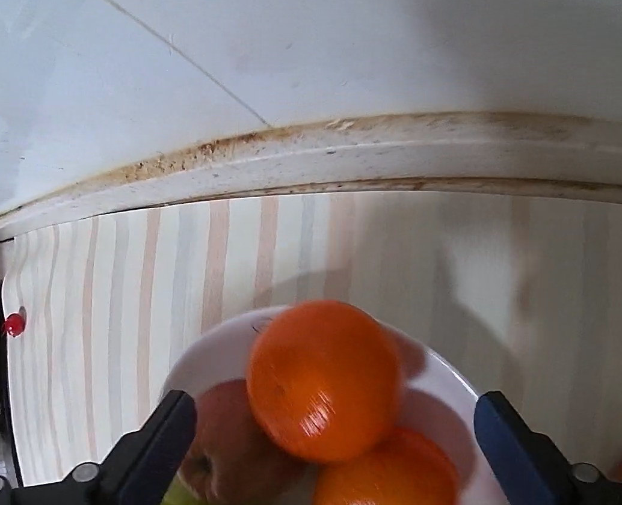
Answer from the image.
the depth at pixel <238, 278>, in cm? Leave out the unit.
22.0
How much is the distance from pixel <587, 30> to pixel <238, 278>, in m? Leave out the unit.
0.209
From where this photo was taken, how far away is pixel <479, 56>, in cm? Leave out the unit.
10.0
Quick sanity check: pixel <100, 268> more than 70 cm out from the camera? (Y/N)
N.
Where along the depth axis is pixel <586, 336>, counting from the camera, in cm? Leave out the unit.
14.0
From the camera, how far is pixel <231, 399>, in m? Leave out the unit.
0.154
